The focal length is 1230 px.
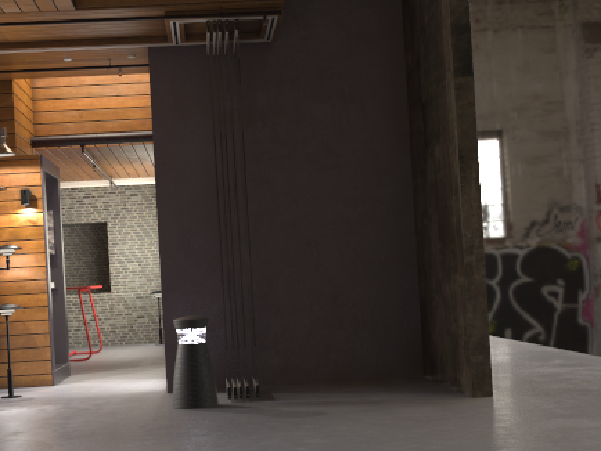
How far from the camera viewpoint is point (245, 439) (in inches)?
286

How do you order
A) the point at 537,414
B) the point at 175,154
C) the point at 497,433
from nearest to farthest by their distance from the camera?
the point at 497,433, the point at 537,414, the point at 175,154

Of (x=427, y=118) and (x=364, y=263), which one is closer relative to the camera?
(x=427, y=118)

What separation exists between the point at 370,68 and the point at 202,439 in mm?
4599

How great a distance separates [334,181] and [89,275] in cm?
1082

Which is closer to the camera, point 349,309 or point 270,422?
point 270,422

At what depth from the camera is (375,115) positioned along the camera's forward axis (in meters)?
10.9

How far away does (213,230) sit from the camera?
10739 mm

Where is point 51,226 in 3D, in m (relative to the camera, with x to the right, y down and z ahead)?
(-2.73, 0.01, 13.44)

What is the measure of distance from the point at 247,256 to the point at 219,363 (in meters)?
1.15

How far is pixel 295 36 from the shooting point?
1087cm

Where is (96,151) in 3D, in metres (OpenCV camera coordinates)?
(-2.35, -0.85, 14.12)

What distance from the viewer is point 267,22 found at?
9903mm

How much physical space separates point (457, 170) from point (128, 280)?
11.8 meters

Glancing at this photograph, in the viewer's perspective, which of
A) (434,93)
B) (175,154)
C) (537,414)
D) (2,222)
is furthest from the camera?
(2,222)

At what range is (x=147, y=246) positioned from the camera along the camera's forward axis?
20.0 m

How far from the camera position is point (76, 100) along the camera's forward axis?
13667 millimetres

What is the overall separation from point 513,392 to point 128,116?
20.7 ft

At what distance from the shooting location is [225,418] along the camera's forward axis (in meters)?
8.42

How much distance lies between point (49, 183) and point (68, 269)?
297 inches

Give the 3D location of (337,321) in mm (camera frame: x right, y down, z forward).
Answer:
(323, 848, 10782)

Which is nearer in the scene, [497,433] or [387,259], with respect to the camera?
[497,433]

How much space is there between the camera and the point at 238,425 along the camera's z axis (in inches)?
314
